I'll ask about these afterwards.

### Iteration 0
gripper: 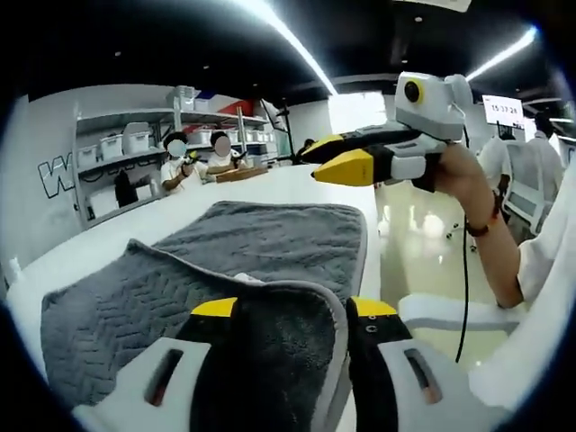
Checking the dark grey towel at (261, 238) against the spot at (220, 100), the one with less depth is the dark grey towel at (261, 238).
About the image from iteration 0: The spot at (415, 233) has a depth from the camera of 6.2 feet.
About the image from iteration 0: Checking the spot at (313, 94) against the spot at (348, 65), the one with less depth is the spot at (348, 65).

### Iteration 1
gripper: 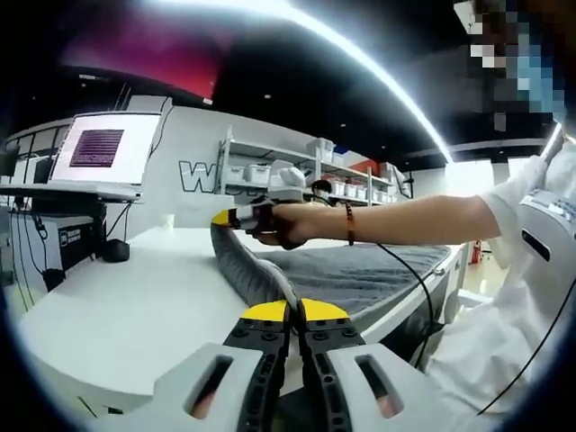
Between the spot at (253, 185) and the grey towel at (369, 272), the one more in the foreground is the grey towel at (369, 272).
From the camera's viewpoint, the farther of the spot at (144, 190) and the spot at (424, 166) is the spot at (424, 166).

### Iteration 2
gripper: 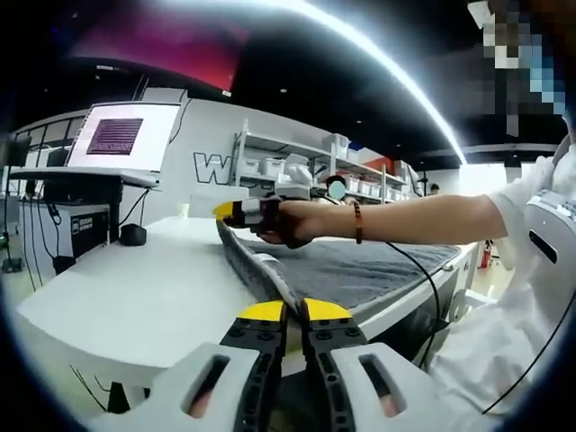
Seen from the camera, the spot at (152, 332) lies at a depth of 0.3 feet.
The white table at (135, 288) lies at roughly 0.4 feet from the camera.

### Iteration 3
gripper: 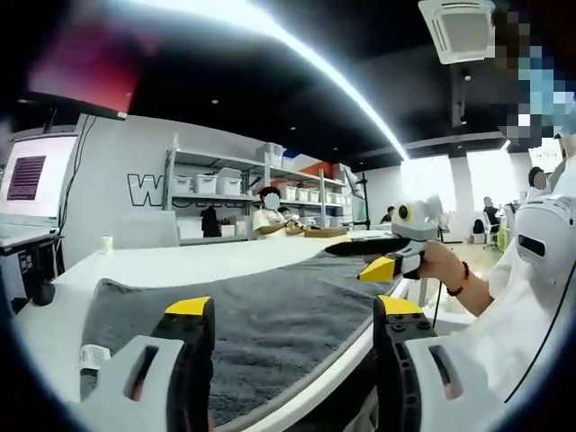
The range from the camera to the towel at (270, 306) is 0.9 feet.
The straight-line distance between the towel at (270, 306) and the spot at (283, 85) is 9.0 feet.
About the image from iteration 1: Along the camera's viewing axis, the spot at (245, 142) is 7.8 feet out.
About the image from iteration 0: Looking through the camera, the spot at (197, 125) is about 9.6 feet away.
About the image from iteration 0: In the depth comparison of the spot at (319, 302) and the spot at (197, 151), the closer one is the spot at (319, 302).
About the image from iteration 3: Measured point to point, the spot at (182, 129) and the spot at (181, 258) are 9.1 feet apart.
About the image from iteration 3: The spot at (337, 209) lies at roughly 15.5 feet from the camera.
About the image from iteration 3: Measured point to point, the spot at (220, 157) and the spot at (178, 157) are 1.9 feet apart.
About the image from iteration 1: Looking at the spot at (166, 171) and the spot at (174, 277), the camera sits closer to the spot at (174, 277).
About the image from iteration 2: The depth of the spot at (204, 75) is 1.3 feet.
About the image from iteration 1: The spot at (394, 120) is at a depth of 9.6 feet.
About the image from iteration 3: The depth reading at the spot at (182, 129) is 8.2 feet.
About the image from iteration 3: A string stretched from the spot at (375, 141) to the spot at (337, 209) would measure 6.5 feet.
